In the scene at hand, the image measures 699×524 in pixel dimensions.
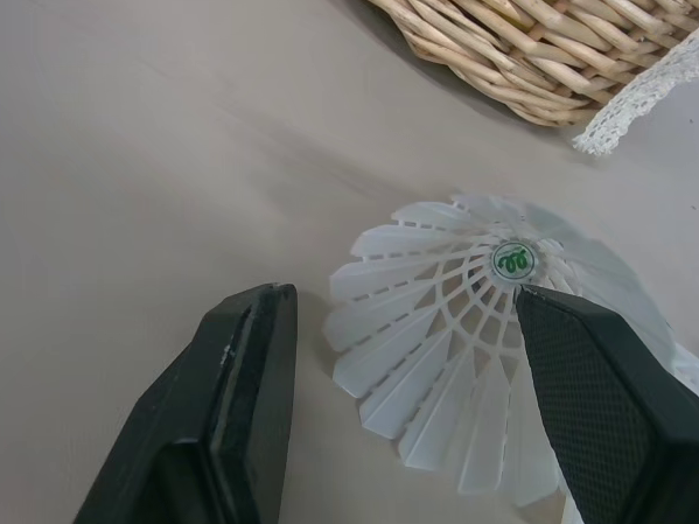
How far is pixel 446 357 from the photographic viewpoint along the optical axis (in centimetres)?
10.9

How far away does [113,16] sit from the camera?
122mm

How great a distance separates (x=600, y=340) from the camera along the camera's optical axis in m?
0.070

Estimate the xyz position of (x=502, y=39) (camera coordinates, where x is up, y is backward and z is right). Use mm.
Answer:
(79, -159, 54)

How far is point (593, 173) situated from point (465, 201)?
101 mm

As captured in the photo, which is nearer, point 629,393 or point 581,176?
point 629,393

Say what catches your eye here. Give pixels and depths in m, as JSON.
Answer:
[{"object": "white shuttlecock", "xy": [481, 333], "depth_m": 0.114}]

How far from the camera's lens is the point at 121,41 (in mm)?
119

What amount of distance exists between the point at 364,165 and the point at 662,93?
12.6 cm

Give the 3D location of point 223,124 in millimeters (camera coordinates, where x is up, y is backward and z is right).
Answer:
(36, -121, -33)

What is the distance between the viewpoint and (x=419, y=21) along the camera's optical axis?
157 millimetres

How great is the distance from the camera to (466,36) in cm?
15.7

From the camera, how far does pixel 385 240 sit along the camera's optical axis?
12.1 centimetres

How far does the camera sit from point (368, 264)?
11.6cm

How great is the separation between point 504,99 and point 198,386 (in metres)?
0.160

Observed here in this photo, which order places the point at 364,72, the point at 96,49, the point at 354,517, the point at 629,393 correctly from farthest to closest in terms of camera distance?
the point at 364,72
the point at 96,49
the point at 354,517
the point at 629,393

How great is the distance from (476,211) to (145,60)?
101mm

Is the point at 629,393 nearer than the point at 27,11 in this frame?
Yes
